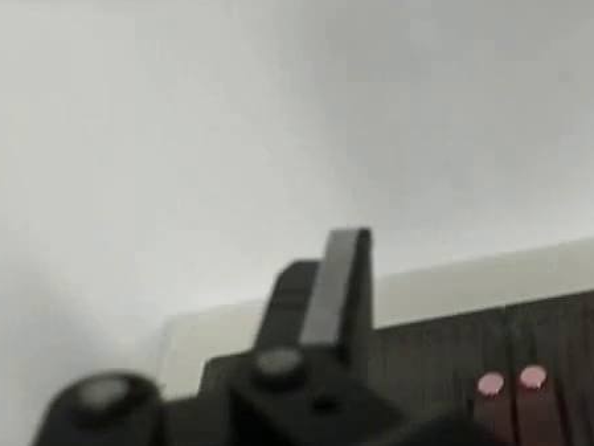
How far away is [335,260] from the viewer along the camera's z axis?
14.8 centimetres

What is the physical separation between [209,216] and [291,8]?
0.16m

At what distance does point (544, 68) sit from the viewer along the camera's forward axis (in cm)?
53.6

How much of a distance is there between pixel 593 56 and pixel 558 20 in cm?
3.1

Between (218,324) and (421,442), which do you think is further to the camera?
(218,324)

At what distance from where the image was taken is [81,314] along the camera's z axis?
0.69 meters

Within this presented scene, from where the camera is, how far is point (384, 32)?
0.53m

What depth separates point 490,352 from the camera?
1.864 ft

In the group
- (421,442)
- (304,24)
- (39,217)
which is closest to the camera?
(421,442)

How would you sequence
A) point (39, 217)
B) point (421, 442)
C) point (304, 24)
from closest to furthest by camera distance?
point (421, 442) < point (304, 24) < point (39, 217)

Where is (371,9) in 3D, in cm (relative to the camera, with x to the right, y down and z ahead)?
(4.0, -11.7, 52.6)

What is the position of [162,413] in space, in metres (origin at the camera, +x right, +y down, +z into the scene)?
(-0.014, 0.021, 0.112)

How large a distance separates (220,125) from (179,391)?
17.1cm

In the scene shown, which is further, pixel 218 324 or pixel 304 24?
pixel 218 324

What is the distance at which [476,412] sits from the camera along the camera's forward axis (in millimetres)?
541

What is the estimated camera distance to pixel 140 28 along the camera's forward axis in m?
0.55

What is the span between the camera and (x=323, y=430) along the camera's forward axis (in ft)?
0.35

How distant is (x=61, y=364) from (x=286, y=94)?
27.8cm

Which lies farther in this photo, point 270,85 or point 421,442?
point 270,85

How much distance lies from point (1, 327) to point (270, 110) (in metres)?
0.26

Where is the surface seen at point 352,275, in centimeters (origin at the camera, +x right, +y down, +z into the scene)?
(0.8, 0.8, 14.1)

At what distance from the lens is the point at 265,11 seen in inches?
20.99

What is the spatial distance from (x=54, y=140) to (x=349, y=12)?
0.20 metres
